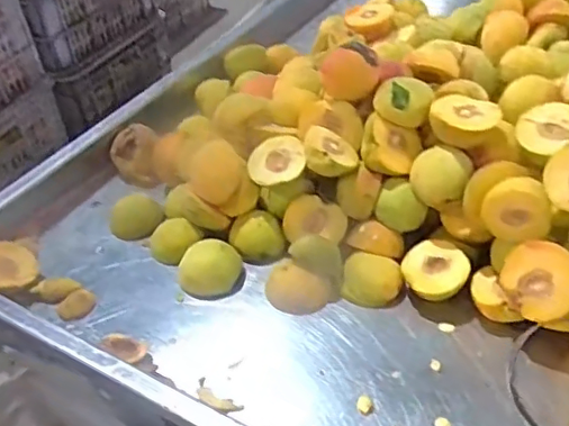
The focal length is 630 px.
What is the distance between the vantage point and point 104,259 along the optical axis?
710 millimetres

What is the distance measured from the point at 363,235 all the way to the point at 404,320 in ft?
0.312

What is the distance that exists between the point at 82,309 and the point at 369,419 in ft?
1.044

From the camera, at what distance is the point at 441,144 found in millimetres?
621

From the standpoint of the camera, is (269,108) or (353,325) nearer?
(353,325)

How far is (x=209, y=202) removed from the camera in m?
0.679

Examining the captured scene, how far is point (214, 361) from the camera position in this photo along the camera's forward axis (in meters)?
0.583

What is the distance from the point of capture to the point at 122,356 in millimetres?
581

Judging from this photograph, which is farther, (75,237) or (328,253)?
(75,237)

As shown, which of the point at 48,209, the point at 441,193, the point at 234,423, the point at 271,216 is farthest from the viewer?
the point at 48,209

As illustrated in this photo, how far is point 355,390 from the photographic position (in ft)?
1.819

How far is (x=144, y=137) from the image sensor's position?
81.9 cm

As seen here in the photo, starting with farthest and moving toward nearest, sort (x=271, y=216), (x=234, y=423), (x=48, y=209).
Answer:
1. (x=48, y=209)
2. (x=271, y=216)
3. (x=234, y=423)

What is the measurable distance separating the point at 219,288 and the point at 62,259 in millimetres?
183

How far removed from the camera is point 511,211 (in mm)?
551

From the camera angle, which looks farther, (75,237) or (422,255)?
(75,237)

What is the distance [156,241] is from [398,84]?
30.6 centimetres

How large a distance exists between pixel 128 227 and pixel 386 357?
1.098 feet

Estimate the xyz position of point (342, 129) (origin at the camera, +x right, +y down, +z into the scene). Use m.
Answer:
(0.062, -0.086, 0.677)

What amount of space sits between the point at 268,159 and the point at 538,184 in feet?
0.885

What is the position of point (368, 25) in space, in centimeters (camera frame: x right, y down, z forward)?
(11.0, -24.3, 84.8)

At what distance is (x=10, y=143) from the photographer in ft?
4.104

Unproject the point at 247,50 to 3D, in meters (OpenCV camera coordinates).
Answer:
(-0.054, -0.242, 0.972)
